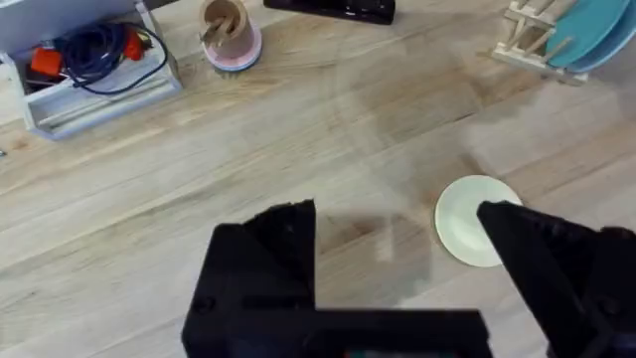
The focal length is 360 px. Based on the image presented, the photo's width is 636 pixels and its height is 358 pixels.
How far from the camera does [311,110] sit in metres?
0.488

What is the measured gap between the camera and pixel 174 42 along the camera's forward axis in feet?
1.662

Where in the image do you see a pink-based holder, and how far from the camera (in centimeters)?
(231, 36), 43.6 centimeters

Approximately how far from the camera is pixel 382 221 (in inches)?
18.13

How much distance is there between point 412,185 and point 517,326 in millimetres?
209

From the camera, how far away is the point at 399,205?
465 millimetres

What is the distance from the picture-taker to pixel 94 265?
1.468 feet

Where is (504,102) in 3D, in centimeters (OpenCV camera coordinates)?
(25.7, -10.8, 49.2)

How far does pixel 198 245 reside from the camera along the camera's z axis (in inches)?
17.84

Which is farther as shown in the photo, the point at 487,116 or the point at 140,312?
the point at 487,116

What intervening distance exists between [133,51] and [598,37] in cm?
55.2

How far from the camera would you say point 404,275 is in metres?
0.448

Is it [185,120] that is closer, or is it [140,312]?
[140,312]

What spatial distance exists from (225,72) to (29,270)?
35.0cm

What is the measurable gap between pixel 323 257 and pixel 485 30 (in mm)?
391

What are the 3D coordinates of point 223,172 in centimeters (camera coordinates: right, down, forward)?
(-12.0, -1.3, 47.1)

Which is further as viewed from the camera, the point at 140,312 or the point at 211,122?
the point at 211,122

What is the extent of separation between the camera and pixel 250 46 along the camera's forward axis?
0.479 metres

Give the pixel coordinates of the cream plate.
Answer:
(475, 221)
